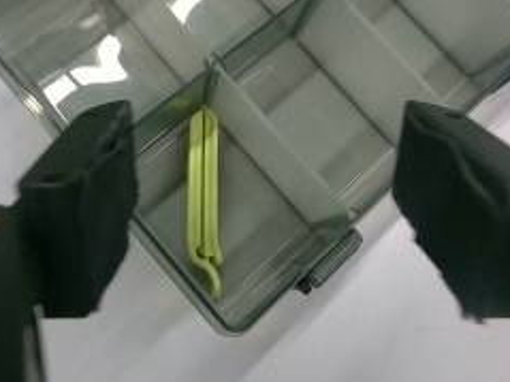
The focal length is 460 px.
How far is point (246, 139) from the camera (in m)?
0.17
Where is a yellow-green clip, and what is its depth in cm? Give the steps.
Pixel: (205, 195)
Opposite edges: (200, 110), (205, 274)
Apparent size = √((205 − 200)² + (274 − 110)²) = 164 px
True size ≈ 5.7 cm
Distance = focal length × true size ÷ apparent size = 460 × 5.7 ÷ 164 = 16.0 cm
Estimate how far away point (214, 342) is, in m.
0.16
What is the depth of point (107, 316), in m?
0.16
